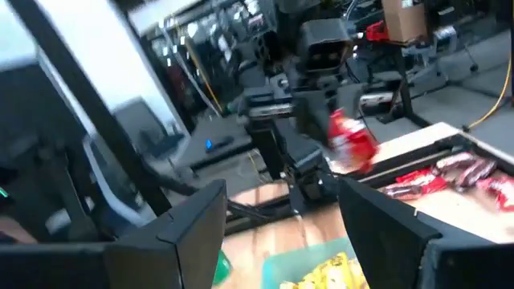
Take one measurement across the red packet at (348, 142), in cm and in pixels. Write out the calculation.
Actual size ≈ 3.4 cm
Endpoints: (336, 152), (367, 130)
Size in the image = √((367 − 336)² + (152 − 130)²) = 38 px
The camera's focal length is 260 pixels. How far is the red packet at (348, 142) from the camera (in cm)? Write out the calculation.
Depth = focal length × actual size ÷ size in the image = 260 × 3.4 ÷ 38 = 23.3 cm
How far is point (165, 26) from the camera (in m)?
3.32
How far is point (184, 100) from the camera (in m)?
3.68
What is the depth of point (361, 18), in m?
2.89
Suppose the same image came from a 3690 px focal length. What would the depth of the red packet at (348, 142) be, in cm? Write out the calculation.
Depth = focal length × actual size ÷ size in the image = 3690 × 3.4 ÷ 38 = 330.2 cm
